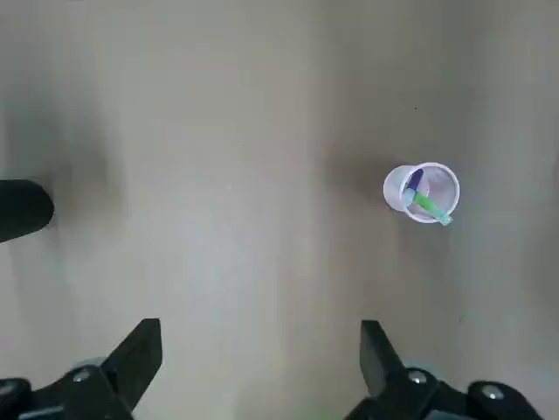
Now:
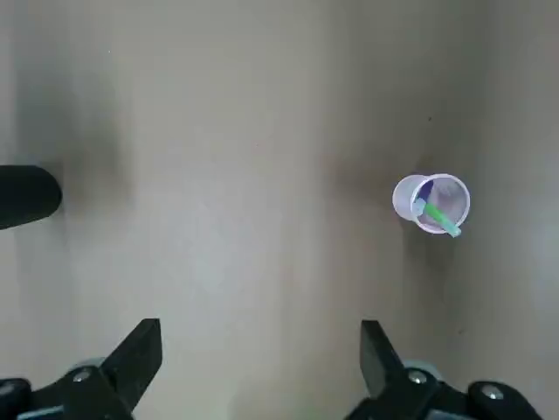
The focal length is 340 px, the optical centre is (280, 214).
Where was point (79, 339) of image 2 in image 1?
[78, 348]
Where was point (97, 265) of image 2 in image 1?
[92, 273]
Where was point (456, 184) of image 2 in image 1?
[444, 172]
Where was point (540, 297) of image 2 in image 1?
[537, 282]
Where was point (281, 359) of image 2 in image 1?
[281, 357]
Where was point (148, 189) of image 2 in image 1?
[138, 195]
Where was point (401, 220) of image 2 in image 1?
[392, 211]
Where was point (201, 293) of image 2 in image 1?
[197, 296]
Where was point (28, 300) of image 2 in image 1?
[26, 311]
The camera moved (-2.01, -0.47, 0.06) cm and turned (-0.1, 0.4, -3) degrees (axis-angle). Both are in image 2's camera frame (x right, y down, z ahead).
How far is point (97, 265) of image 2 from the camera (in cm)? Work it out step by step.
Same point in image 1: (92, 273)
Lens distortion: small
Corrected for the turn = (92, 273) rotated by (0.1, -0.4, 3) degrees = (86, 263)
Parallax in x = 86 - 97 = -11 px
Pixels from centre = 86 - 280 = -194 px
Depth = (focal length * move right - pixels from centre * move ahead) / parallax = (340 * (-2.01) - (-194) * 0.06) / (-11) = (-683.4 - (-11.64)) / (-11) = -671.76 / (-11) = 61.1 cm
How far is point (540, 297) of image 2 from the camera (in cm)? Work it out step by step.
Same point in image 1: (537, 282)
Lens distortion: small
Corrected for the turn = (537, 282) rotated by (0.1, -0.4, 3) degrees = (529, 294)
Parallax in x = 529 - 540 = -11 px
Pixels from centre = 529 - 280 = 249 px
Depth = (focal length * move right - pixels from centre * move ahead) / parallax = (340 * (-2.01) - 249 * 0.06) / (-11) = (-683.4 - 14.94) / (-11) = -698.34 / (-11) = 63.5 cm
